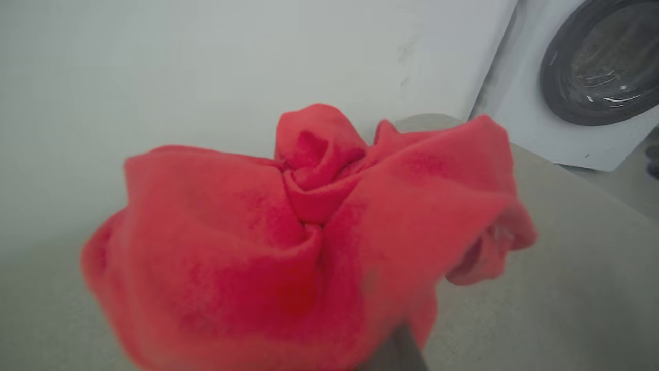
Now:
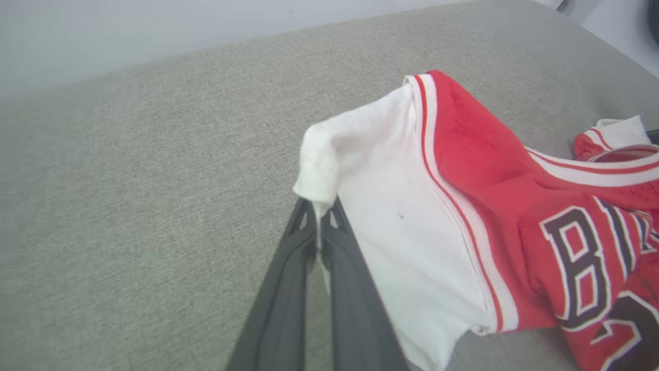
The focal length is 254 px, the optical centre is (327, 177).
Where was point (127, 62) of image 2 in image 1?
[106, 203]
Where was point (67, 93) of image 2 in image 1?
[47, 250]
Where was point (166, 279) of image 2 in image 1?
out of view
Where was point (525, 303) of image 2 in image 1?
out of view
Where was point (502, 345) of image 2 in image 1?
out of view
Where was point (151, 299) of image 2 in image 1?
out of view
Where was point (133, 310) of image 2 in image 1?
out of view
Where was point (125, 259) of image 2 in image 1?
out of view
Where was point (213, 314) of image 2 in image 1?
out of view
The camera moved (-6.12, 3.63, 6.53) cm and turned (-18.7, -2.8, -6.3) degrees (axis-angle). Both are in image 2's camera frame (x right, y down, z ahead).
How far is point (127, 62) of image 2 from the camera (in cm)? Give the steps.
Same point in image 1: (106, 203)
Lens distortion: too large to triangulate
Depth ≈ 38.0 cm
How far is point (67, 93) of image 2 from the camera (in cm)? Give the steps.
Same point in image 1: (47, 250)
Lens distortion: too large to triangulate
Depth ≈ 22.9 cm
